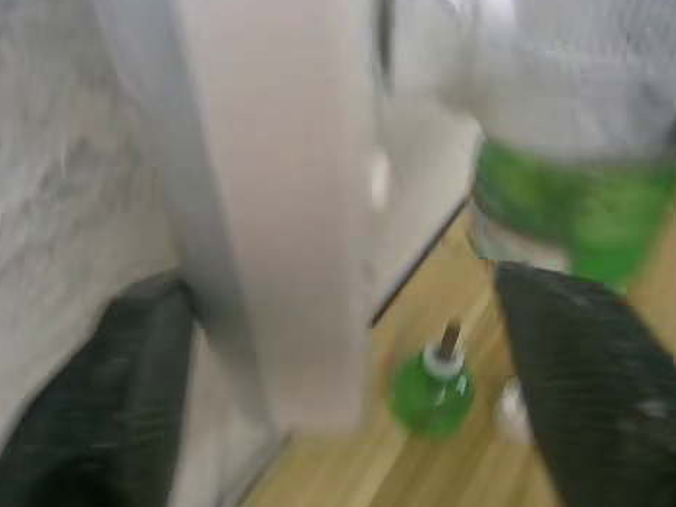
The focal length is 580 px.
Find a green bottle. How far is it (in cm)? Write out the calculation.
Position in the image: (433, 387)
Endpoints: (397, 420), (465, 368)
Size in the image = sqrt((465 - 397)^2 + (420 - 368)^2) = 86 px
Real size: about 4.7 cm
Distance = focal length * real size / size in the image = 580 * 4.7 / 86 = 31.7 cm
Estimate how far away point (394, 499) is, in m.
0.284
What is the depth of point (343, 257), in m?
0.085
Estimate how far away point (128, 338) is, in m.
0.070
